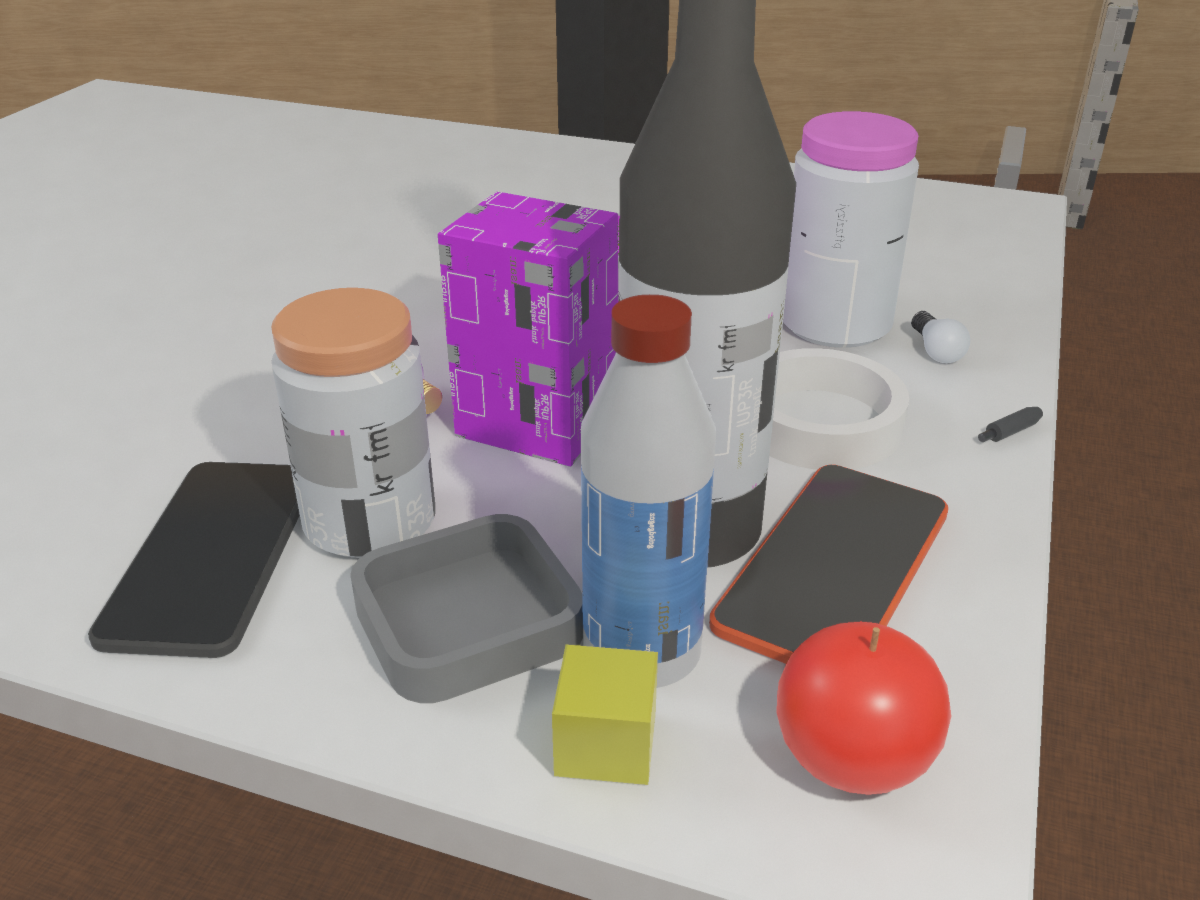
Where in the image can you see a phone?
[202, 564]

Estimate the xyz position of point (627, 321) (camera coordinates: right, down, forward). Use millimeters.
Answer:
(10, -47, 421)

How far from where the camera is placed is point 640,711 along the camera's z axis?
1.444 feet

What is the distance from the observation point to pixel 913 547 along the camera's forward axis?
0.569 metres

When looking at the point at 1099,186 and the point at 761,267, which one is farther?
the point at 1099,186

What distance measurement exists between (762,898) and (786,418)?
28.8cm

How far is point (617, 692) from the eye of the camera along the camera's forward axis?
1.470ft

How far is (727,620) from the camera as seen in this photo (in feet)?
1.723

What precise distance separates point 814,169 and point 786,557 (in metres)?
0.262

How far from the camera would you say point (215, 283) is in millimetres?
830

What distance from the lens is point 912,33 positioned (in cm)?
281.2

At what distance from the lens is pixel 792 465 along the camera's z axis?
64.1cm

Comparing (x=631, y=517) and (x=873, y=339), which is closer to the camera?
(x=631, y=517)

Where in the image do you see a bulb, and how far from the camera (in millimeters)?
(942, 337), 717 millimeters

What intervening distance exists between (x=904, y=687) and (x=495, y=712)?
0.172 metres

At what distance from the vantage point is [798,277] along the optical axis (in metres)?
0.736

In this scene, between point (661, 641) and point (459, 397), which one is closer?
point (661, 641)

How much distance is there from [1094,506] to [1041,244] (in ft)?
3.525

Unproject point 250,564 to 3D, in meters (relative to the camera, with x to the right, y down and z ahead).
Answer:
(-0.170, 0.056, 0.558)
